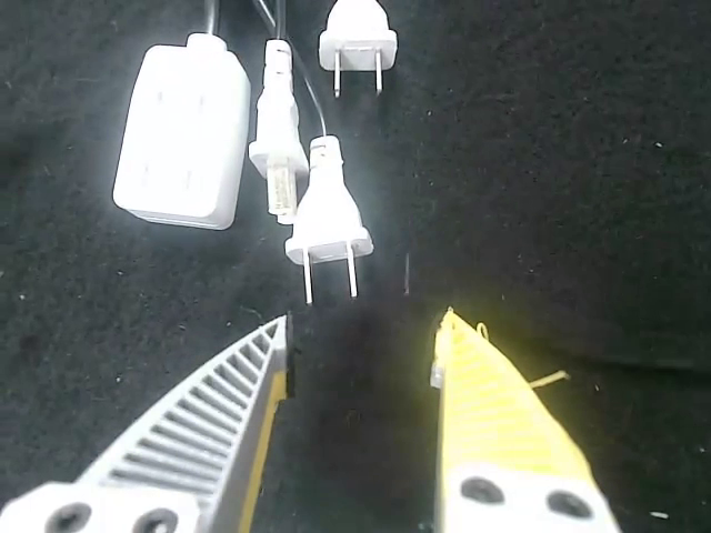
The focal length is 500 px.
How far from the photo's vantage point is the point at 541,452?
8.2 centimetres

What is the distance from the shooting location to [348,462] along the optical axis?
13.8cm

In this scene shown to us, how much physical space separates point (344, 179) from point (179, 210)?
0.165ft

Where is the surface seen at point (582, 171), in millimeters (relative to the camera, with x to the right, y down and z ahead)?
(74, -27, 156)

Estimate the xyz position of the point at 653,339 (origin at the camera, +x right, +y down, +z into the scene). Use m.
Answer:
(0.088, 0.023, 0.143)

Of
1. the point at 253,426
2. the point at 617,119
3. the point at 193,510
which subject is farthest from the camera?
the point at 617,119

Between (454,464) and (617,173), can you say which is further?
(617,173)

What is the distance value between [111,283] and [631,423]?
153mm

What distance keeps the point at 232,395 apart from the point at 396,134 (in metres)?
0.098

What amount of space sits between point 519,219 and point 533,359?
0.041 m

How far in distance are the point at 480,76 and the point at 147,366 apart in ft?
0.447

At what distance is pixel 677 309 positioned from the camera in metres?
0.145

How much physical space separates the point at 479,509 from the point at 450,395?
0.096 feet

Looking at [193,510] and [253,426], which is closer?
[193,510]

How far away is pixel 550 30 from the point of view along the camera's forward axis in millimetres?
168

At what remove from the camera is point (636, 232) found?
0.495ft

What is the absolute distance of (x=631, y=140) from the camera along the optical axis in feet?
0.518

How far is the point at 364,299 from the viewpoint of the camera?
0.486 ft

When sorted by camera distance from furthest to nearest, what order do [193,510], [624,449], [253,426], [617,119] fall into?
[617,119]
[624,449]
[253,426]
[193,510]

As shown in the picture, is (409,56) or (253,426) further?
(409,56)

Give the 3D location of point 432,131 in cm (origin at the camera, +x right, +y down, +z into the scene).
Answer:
(2.9, -4.0, 16.0)

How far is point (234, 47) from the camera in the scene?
0.545ft

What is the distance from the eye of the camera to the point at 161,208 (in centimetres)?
13.8
